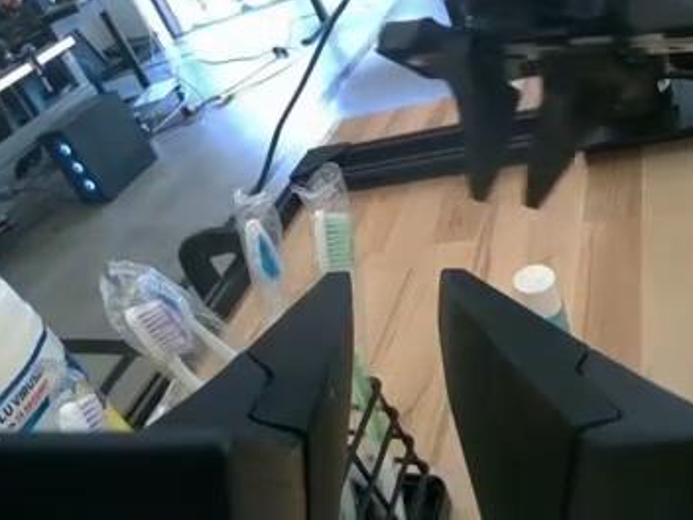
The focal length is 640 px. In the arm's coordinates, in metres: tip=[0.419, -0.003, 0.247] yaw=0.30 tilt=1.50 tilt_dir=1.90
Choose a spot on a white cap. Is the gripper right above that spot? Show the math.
White cap: at (532, 286)
Spot straight below the gripper: below the image
Gap right in the image ≈ 0.034 m
Gap up in the image ≈ 0.189 m
Image right, in the arm's axes = (cos(yaw), sin(yaw)) = (cos(0.30), sin(0.30)) = (0.955, 0.296)
Image up, in the arm's axes = (-sin(yaw), cos(yaw)) = (-0.296, 0.955)
Move = gap right × image right + gap up × image up = 0.034 × (0.955, 0.296) + 0.189 × (-0.296, 0.955) = (-0.023, 0.191) m
Goal = tip + move = (0.419, -0.003) + (-0.023, 0.191) = (0.396, 0.188) m
Length of the move = √((-0.023)² + 0.191²) = 0.192 m
Lined up (within 0.02 m)? 0.192 ≥ 0.02, so no
